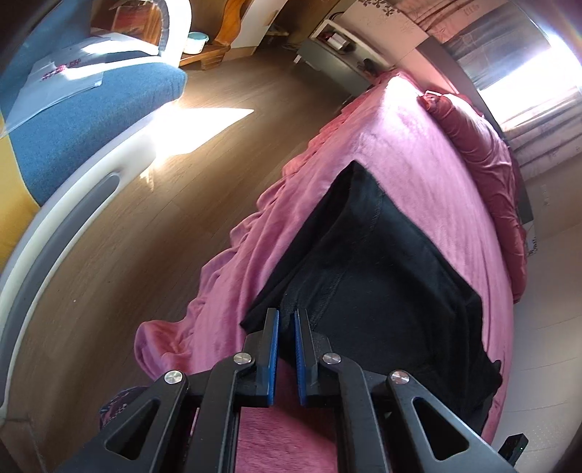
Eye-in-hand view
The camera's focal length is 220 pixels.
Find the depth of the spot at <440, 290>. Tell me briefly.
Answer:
Somewhere near 23.3 cm.
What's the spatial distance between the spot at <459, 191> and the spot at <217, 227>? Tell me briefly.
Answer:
About 72.2 cm, straight-line.
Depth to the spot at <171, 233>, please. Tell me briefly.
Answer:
About 55.4 cm from the camera.
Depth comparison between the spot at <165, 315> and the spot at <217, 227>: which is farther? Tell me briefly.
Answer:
My answer is the spot at <217, 227>.
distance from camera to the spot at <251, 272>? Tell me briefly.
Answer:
I'd say 18.3 cm.
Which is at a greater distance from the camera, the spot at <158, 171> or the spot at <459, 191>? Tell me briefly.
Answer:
That's the spot at <158, 171>.
